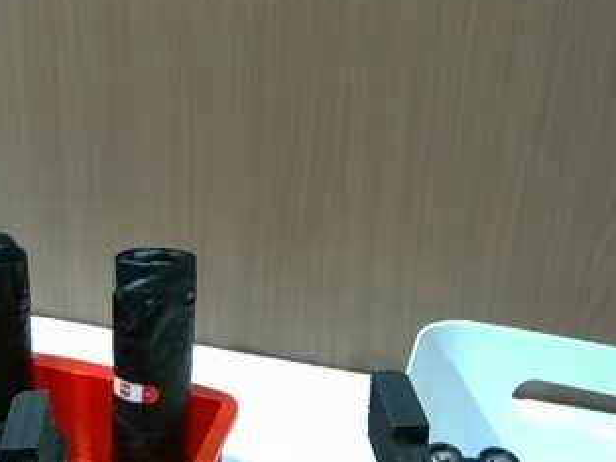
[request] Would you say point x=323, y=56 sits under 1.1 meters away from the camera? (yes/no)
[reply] yes
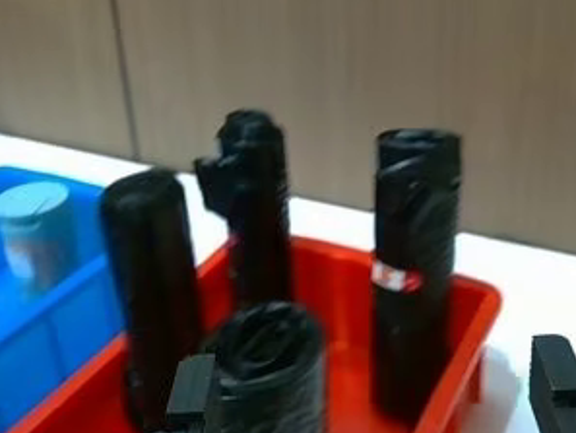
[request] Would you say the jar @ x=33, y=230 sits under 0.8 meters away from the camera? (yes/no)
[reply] yes
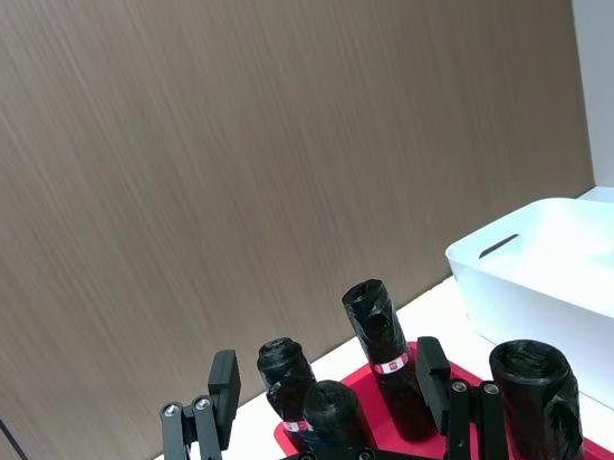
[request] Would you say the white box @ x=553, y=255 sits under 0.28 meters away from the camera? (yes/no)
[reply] no
